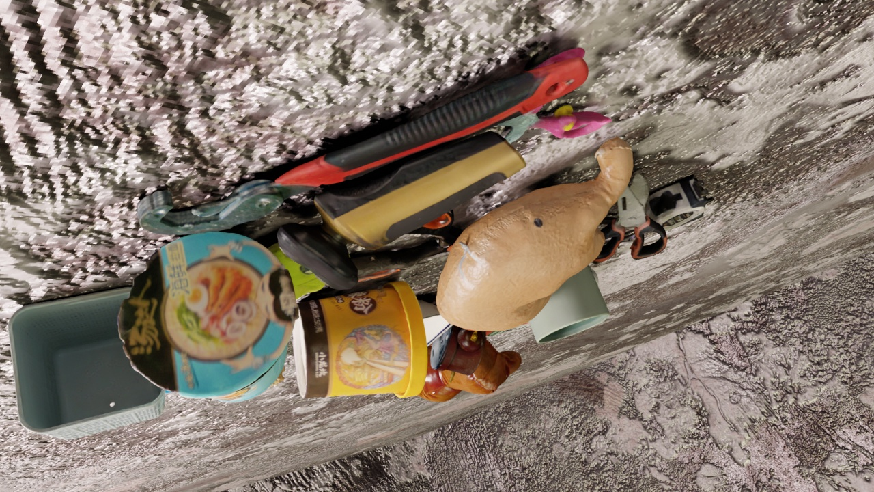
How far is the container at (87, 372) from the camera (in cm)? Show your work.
Edges: (19, 418), (164, 392)
Real span across the view ~ 11.4 cm
Span in pixels = sqrt((164 - 19)**2 + (418 - 392)**2) = 147 px
Focal length ~ 630 px
Distance = focal length * real span / span in pixels = 630 * 11.4 / 147 = 48.9 cm
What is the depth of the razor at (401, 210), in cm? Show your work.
Edges: (302, 265), (494, 132)
Real span across the view ~ 15.3 cm
Span in pixels = sqrt((494 - 302)**2 + (265 - 132)**2) = 234 px
Distance = focal length * real span / span in pixels = 630 * 15.3 / 234 = 41.2 cm
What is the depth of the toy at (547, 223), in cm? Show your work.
Edges: (447, 321), (630, 146)
Real span across the view ~ 21.5 cm
Span in pixels = sqrt((630 - 447)**2 + (321 - 146)**2) = 253 px
Distance = focal length * real span / span in pixels = 630 * 21.5 / 253 = 53.5 cm
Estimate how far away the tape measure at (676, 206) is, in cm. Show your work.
Edges: (654, 220), (711, 197)
Real span across the view ~ 6.7 cm
Span in pixels = sqrt((711 - 654)**2 + (220 - 197)**2) = 61 px
Distance = focal length * real span / span in pixels = 630 * 6.7 / 61 = 69.2 cm
